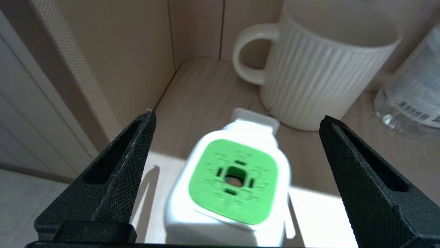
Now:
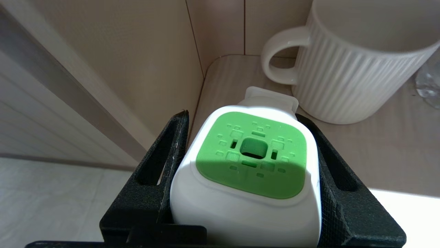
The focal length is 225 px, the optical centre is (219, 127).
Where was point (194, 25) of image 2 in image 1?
[172, 12]
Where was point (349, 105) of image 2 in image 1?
[312, 107]
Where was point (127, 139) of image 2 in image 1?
[63, 80]
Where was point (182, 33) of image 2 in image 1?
[157, 11]
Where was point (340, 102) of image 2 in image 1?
[304, 102]
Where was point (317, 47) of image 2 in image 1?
[285, 40]
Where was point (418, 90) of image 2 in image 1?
[376, 112]
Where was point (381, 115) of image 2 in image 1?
hidden
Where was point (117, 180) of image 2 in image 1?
hidden
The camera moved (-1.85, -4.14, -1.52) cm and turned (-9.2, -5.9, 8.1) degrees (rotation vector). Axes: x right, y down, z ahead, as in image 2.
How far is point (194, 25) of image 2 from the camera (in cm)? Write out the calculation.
In image 1: (172, 12)
Lens distortion: small
Without the rotation = (172, 12) rotated by (9.2, 5.9, -8.1) degrees = (173, -28)
Disparity in y = -28 − 25 = -53 px
Pixels from centre = -28 − 127 = -155 px
Depth = (focal length × move down − pixels from centre × move ahead) ÷ disparity = (225 × (-4.14) − (-155) × (-1.52)) ÷ (-53) = (-931.5 − 235.6) ÷ (-53) = -1167.1 ÷ (-53) = 22.0 cm
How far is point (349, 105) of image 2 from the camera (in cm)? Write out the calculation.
In image 1: (312, 107)
Lens distortion: small
Without the rotation = (312, 107) rotated by (9.2, 5.9, -8.1) degrees = (337, 52)
Disparity in y = 52 − 105 = -53 px
Pixels from centre = 52 − 127 = -75 px
Depth = (focal length × move down − pixels from centre × move ahead) ÷ disparity = (225 × (-4.14) − (-75) × (-1.52)) ÷ (-53) = (-931.5 − 114) ÷ (-53) = -1045.5 ÷ (-53) = 19.7 cm
